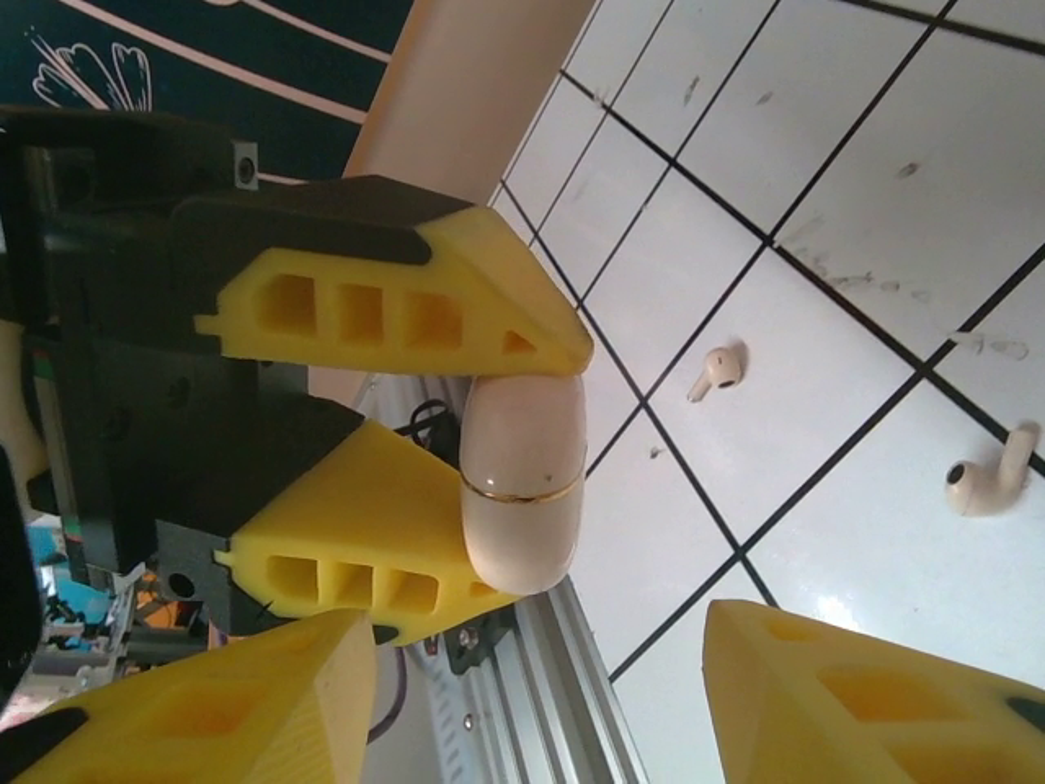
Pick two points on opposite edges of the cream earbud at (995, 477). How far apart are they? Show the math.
True span ≈ 2.7 cm
Edges: (951, 504), (1031, 457)
Span in the image = √((1031 − 951)² + (504 − 457)²) = 93 px
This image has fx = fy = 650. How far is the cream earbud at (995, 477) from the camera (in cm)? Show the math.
Distance = focal length × true span ÷ span in the image = 650 × 2.7 ÷ 93 = 18.9 cm
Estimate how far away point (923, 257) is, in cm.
23.2
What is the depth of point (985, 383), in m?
0.205
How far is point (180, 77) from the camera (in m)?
0.521
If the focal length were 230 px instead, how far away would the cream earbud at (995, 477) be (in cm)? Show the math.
Distance = focal length × true span ÷ span in the image = 230 × 2.7 ÷ 93 = 6.7 cm
